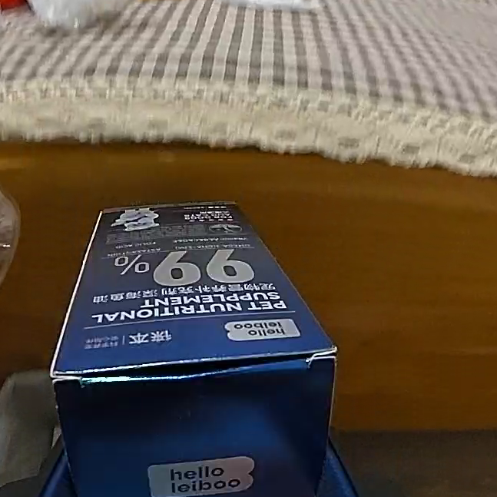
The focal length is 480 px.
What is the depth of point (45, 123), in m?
0.227
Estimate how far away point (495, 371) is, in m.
0.358
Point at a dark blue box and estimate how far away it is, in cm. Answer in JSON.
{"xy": [192, 363], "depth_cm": 9.3}
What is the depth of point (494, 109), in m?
0.204
